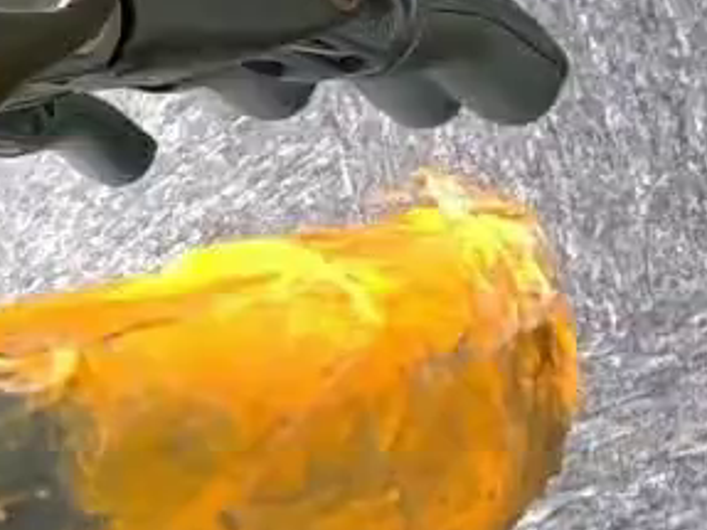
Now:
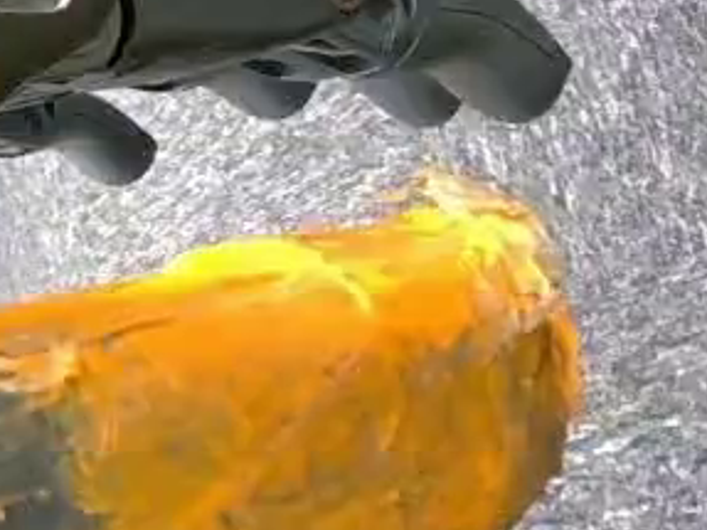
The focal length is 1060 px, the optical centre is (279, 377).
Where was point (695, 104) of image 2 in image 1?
[597, 191]
